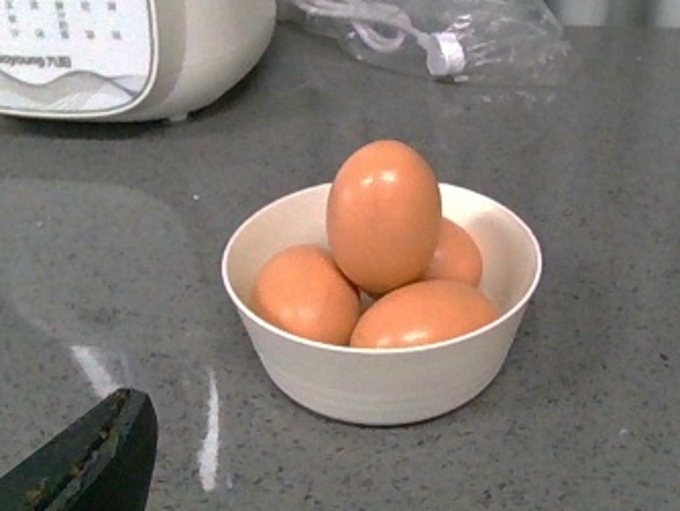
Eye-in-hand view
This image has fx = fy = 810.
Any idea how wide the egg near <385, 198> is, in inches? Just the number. 1.6
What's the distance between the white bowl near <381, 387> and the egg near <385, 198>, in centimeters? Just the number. 6.6
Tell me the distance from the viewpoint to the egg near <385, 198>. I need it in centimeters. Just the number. 28.7
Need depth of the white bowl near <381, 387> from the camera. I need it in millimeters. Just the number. 272
